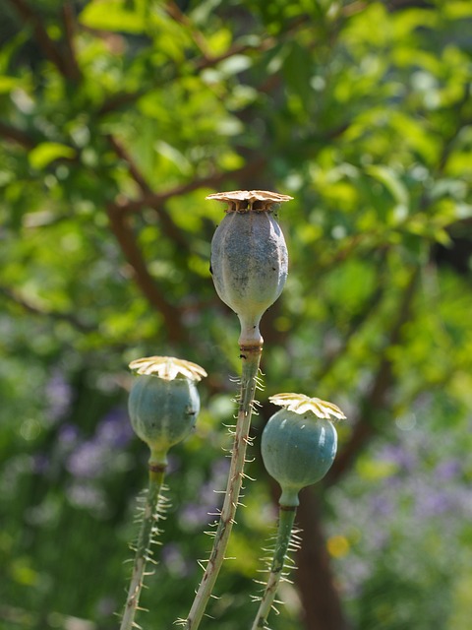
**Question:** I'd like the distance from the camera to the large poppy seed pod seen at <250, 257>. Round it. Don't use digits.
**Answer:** fifty centimetres

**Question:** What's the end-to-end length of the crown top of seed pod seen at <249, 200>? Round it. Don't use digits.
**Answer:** three centimetres

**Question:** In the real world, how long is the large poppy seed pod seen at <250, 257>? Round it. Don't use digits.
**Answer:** five centimetres

